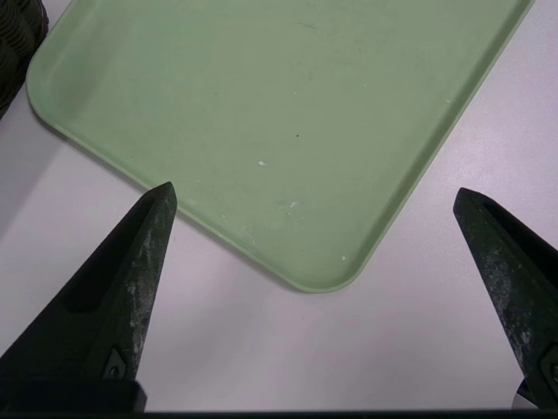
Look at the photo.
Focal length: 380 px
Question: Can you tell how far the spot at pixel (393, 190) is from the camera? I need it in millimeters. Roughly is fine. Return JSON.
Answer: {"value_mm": 263}

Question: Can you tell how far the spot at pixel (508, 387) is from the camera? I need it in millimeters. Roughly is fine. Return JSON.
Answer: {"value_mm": 258}

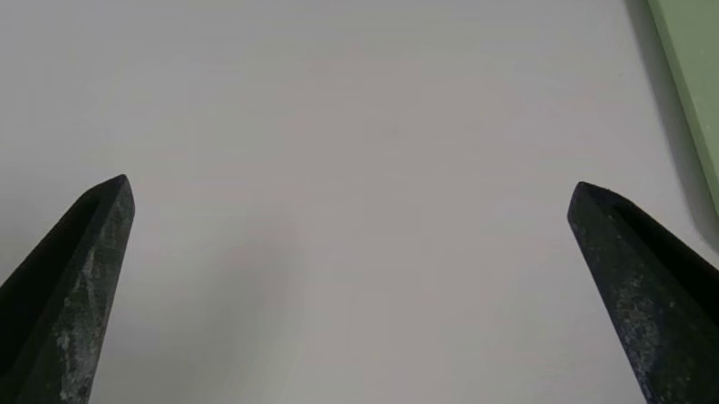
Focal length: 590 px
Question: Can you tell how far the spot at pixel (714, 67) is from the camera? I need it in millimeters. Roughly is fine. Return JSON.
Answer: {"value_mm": 325}

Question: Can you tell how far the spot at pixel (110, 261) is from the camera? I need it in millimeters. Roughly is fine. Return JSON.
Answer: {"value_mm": 106}

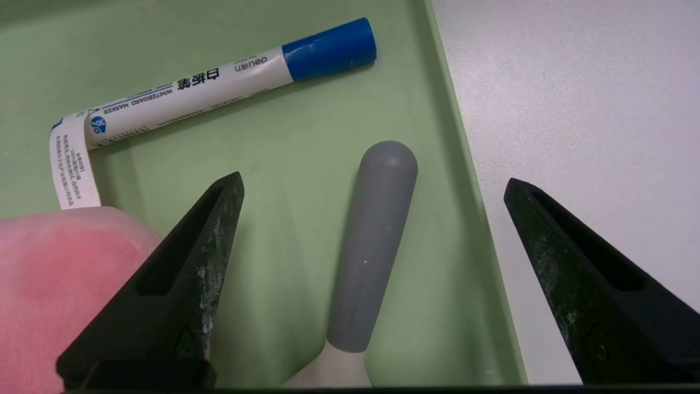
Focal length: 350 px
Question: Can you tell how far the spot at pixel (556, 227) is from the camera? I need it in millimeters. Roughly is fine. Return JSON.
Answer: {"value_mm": 93}

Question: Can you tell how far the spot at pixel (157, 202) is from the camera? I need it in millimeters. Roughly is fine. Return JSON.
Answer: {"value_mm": 163}

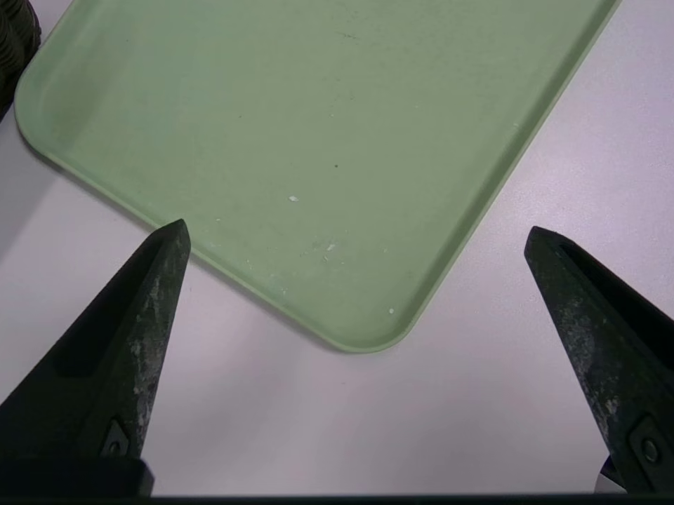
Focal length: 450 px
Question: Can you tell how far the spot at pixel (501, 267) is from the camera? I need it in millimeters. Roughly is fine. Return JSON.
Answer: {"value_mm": 271}

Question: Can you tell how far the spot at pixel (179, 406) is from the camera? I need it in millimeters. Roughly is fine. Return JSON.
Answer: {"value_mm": 264}

